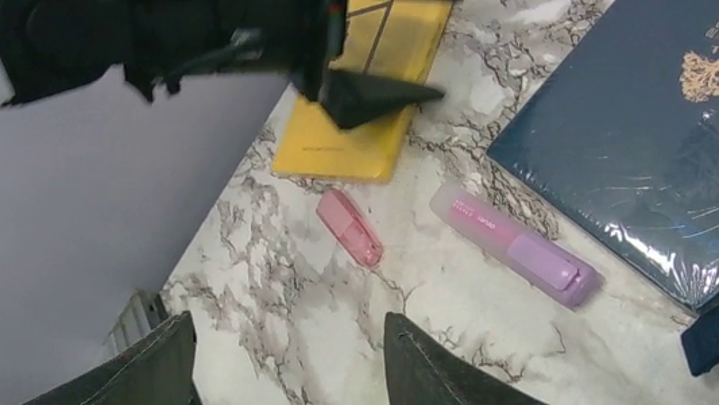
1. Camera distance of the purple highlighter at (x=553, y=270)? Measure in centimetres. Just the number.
27.1
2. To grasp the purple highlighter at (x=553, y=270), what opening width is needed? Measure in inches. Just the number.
0.9
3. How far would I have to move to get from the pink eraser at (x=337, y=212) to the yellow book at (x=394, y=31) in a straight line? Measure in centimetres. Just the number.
16.0
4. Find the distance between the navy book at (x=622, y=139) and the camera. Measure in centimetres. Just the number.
26.2
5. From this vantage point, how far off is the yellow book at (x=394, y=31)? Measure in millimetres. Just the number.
434
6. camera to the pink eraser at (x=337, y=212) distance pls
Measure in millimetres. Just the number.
416
